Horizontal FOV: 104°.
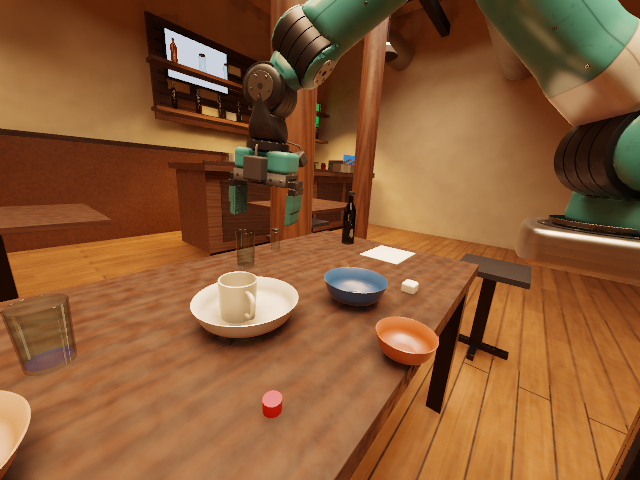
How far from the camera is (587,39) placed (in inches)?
10.64

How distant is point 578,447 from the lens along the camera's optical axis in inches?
43.72

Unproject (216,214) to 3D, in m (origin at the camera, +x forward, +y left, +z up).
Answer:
(3.089, 1.271, 0.313)

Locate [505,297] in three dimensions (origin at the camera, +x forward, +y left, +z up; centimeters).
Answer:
(253.8, -187.2, -58.0)

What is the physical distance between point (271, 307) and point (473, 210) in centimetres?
509.0

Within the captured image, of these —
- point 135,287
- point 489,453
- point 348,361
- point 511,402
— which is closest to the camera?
point 348,361

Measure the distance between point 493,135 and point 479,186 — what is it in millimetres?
866

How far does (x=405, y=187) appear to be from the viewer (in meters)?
5.436

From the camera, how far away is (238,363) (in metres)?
0.468

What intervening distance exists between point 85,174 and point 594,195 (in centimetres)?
476.4

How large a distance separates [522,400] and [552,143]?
4.278 meters

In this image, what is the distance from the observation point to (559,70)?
30.2 cm

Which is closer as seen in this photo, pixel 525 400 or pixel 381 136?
pixel 525 400

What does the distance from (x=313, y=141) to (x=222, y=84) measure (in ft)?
12.161

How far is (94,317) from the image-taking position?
0.584m

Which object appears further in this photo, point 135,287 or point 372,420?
point 135,287

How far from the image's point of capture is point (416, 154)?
5.181 metres

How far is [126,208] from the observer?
3.828 meters

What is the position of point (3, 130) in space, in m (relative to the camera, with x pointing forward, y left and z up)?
(2.837, 3.571, 1.235)

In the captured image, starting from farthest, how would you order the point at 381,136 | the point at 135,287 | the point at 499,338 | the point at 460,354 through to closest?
the point at 381,136 > the point at 499,338 > the point at 460,354 > the point at 135,287

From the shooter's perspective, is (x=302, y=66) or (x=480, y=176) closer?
(x=302, y=66)

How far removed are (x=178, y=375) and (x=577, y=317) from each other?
312.1 cm

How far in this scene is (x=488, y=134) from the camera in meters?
4.370
